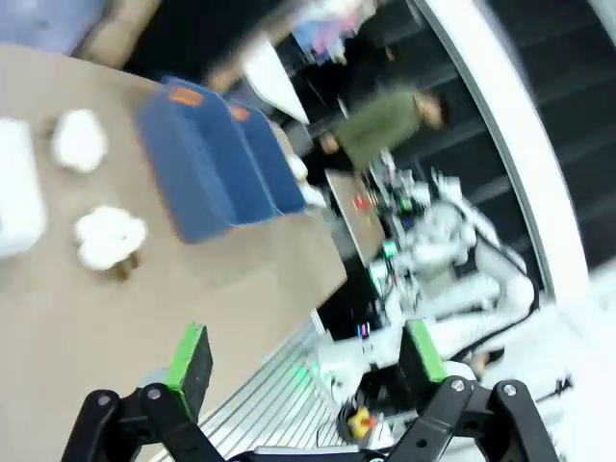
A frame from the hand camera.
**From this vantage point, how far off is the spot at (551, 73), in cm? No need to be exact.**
about 253 cm

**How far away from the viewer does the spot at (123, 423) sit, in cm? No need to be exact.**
about 9 cm

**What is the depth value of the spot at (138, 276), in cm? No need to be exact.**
about 43 cm

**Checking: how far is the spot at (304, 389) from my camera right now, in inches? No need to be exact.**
about 38 in

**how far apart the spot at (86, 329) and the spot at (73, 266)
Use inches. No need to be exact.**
about 3 in

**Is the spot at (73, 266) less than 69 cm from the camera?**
yep

